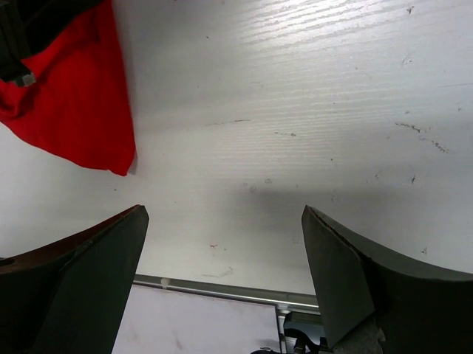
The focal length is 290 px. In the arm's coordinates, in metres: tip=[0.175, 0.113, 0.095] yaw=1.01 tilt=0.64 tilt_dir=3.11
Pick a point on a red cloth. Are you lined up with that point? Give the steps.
Red cloth: at (72, 114)
Going straight down, the gripper lands at: (267, 168)
Offset right in the picture ≈ -0.185 m
Offset up in the picture ≈ 0.033 m
Picture right, in the arm's axes = (cos(yaw), sin(yaw)) = (cos(1.01), sin(1.01)) = (0.532, 0.847)
Picture up, in the arm's axes = (-sin(yaw), cos(yaw)) = (-0.847, 0.532)
Move = offset right * picture right + offset up * picture up = -0.185 * (0.532, 0.847) + 0.033 * (-0.847, 0.532) = (-0.126, -0.139) m
Goal = tip + move = (0.175, 0.113) + (-0.126, -0.139) = (0.049, -0.026) m
Length of the move = sqrt((-0.126)^2 + (-0.139)^2) = 0.188 m
Lined up (within 0.02 m)? 0.188 >= 0.02, so no
